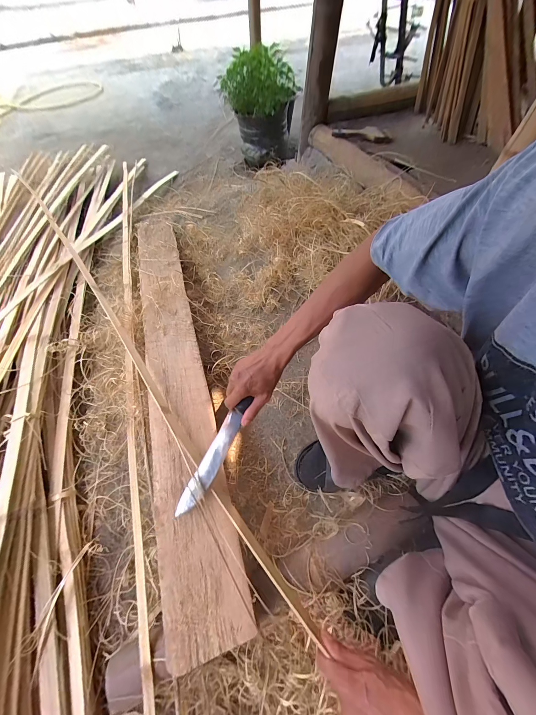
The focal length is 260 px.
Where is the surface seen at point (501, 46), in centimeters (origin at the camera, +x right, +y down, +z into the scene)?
(70.3, -93.4, 79.5)

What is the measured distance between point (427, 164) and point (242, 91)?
727mm

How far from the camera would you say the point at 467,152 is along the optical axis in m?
0.91

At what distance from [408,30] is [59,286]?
1.44 m

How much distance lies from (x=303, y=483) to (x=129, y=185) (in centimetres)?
136.0

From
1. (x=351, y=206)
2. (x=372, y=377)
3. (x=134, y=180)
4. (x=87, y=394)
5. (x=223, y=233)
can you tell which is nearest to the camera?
(x=372, y=377)

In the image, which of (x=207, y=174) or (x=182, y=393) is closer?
(x=182, y=393)

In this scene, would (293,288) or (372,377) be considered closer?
(372,377)

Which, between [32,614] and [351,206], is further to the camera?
[351,206]

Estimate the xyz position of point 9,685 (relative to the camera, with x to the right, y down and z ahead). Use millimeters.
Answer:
(-365, 463, 372)

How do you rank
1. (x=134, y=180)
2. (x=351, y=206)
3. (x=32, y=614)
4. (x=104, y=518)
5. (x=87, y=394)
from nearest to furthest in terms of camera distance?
(x=32, y=614), (x=104, y=518), (x=87, y=394), (x=351, y=206), (x=134, y=180)

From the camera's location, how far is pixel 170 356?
620 millimetres

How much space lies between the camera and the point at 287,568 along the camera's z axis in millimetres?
445

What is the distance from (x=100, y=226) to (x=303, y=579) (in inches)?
46.80

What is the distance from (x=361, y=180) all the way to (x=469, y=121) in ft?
1.67

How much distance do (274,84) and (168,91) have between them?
1283mm

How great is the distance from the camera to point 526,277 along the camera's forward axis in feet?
0.70

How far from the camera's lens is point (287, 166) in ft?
3.87

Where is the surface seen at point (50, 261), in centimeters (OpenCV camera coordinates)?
(-65.6, -29.0, 79.5)

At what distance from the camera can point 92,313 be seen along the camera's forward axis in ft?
2.53

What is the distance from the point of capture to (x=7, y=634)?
39.8cm

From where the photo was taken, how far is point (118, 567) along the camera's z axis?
1.611 ft

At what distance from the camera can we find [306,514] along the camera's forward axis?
0.52m
